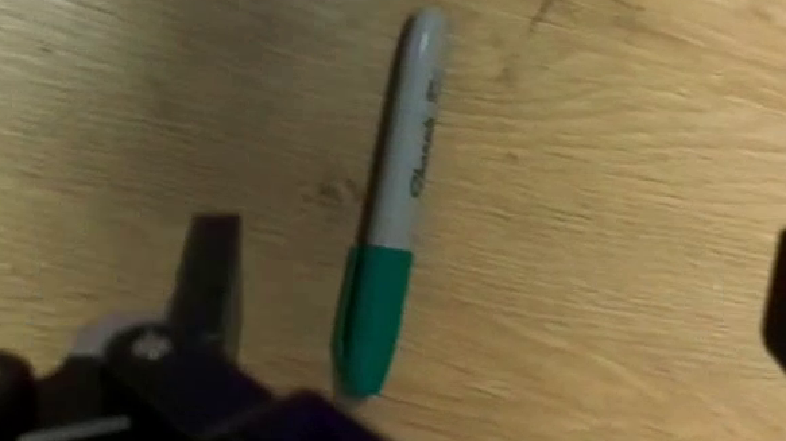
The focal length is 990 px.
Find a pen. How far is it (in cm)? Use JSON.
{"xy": [379, 259], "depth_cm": 34.0}
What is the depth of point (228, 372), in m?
0.11
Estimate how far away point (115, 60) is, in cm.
33.9
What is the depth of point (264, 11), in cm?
35.0
